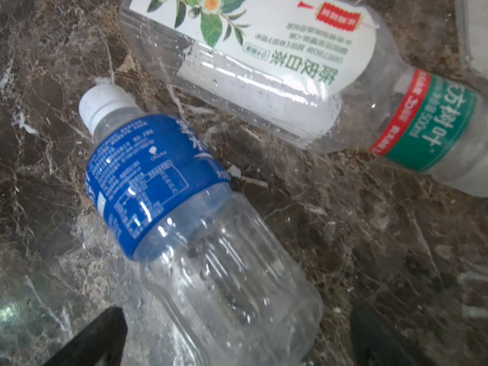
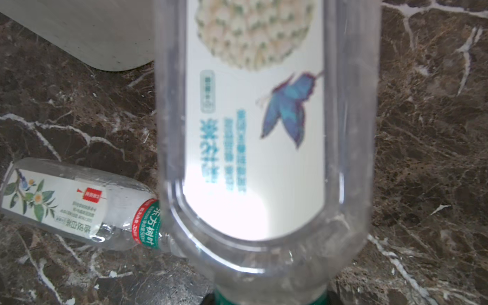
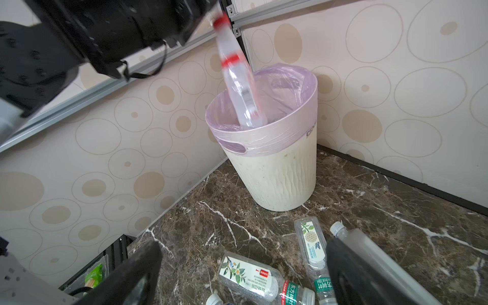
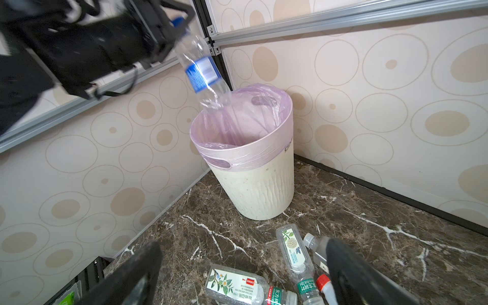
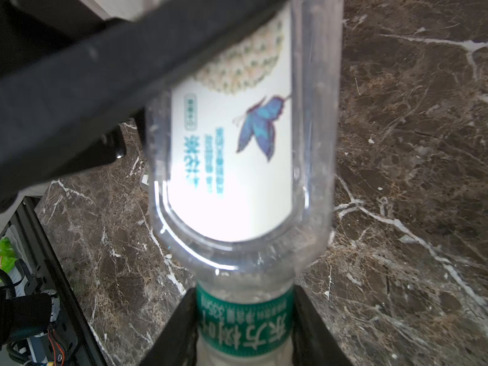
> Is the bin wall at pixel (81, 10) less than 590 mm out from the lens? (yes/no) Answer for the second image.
Yes
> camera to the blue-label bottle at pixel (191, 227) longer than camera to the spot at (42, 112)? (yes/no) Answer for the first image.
No
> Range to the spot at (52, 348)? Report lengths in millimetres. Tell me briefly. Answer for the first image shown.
Looks like 160 mm.
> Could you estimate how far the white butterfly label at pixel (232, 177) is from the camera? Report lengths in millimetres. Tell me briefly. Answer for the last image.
About 58 mm.
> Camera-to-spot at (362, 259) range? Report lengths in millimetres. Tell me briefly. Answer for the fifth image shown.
That's 226 mm.
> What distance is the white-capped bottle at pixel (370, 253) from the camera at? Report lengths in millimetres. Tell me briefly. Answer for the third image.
325 mm from the camera.
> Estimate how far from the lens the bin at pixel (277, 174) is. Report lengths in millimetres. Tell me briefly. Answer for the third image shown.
About 382 mm.
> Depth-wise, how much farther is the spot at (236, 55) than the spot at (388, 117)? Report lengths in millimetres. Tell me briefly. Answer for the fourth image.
216 mm.
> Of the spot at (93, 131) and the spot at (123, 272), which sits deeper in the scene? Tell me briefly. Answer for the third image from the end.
Looks like the spot at (93, 131).
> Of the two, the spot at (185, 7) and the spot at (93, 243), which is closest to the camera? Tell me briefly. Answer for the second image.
The spot at (185, 7) sits closer.
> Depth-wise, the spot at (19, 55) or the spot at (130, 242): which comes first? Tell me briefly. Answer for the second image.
The spot at (130, 242) is closer.
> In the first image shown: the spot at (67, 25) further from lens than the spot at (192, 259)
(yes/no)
Yes
